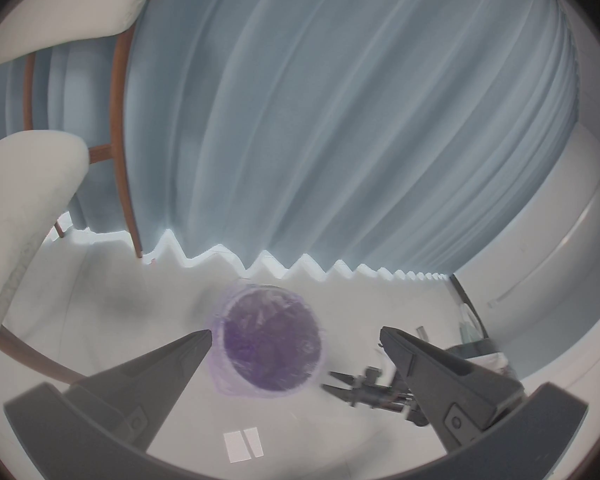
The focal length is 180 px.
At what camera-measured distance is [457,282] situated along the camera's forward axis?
1.740 metres

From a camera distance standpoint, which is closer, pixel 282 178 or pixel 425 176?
pixel 282 178

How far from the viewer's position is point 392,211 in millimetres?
733

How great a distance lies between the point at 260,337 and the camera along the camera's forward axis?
0.366 meters

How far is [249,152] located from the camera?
17.55 inches

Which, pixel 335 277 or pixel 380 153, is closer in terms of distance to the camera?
pixel 380 153

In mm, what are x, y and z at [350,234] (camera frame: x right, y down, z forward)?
(200, -23, 715)

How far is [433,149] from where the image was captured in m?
0.456

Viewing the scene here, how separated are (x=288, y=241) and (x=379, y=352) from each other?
0.647 metres

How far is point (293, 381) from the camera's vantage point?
29.0 centimetres

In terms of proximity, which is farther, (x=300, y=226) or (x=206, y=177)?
(x=300, y=226)

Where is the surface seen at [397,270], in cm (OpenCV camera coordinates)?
(66.6, 20.3, 115.7)

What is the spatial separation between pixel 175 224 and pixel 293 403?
68.8 cm

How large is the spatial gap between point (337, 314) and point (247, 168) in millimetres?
669

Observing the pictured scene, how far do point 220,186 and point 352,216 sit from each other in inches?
18.87

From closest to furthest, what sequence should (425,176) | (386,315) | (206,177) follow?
(206,177) < (425,176) < (386,315)

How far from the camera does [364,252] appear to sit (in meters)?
0.885

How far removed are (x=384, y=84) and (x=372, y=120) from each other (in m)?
0.096

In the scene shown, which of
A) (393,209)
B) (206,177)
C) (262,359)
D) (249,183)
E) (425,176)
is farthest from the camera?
(393,209)

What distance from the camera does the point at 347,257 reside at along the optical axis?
3.084 ft

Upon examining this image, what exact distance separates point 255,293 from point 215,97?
15.81 inches

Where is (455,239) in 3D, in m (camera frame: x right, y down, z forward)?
(1.091, -0.004, 1.045)

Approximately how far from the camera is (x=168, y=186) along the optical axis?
46.9 cm
